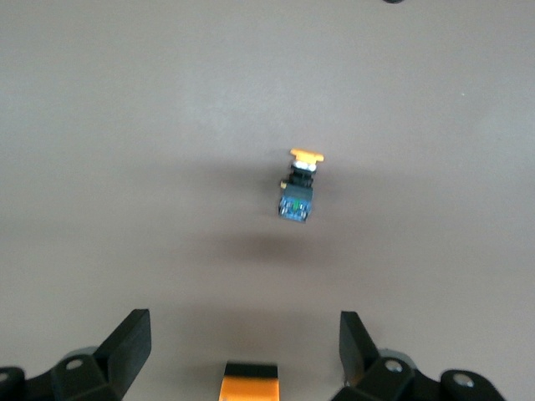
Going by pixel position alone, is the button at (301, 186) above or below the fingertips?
above

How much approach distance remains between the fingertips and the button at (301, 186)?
8.4 in

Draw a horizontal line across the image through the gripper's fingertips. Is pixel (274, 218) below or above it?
above

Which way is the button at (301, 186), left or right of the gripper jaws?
right

